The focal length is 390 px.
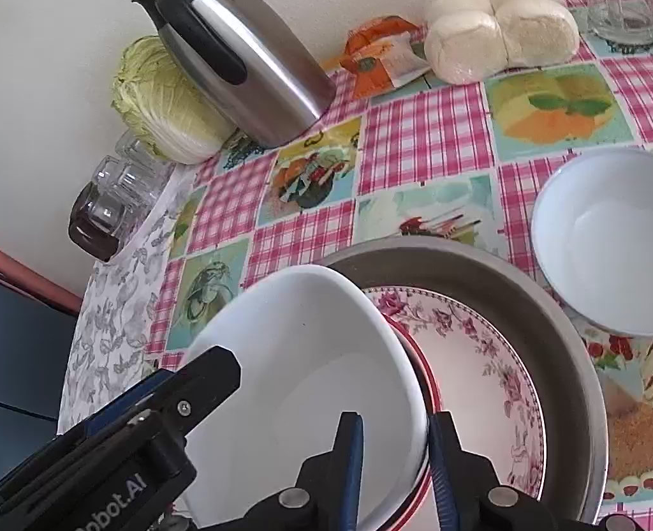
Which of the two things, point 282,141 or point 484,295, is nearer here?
point 484,295

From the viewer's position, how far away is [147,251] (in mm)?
567

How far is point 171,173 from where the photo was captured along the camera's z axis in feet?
1.989

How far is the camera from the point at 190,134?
50.0 centimetres

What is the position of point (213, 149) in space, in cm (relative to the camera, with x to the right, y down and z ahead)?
(-16.8, -17.3, 54.4)

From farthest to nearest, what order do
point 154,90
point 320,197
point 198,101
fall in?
point 198,101, point 154,90, point 320,197

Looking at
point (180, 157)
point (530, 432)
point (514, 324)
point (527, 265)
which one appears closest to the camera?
point (530, 432)

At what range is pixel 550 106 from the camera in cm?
27.5

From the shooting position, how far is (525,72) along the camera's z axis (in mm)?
310

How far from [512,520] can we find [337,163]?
367 mm

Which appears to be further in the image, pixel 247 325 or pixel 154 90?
pixel 154 90

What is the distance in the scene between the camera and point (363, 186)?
0.350 m

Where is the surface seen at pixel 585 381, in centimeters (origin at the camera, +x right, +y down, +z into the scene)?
(11.0, 4.7, 13.4)

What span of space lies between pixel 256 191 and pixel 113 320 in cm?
31.8

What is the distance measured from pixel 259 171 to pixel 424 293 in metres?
0.327

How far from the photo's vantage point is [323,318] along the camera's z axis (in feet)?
0.513

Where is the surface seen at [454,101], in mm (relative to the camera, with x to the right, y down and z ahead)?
(115, -160, 336)

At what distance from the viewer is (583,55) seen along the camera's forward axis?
0.287m

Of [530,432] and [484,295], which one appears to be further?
[484,295]

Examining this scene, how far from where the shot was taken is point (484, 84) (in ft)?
1.087

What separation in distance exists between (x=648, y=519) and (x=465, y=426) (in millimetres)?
124

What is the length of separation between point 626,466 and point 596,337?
79 millimetres

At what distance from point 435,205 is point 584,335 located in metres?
0.152
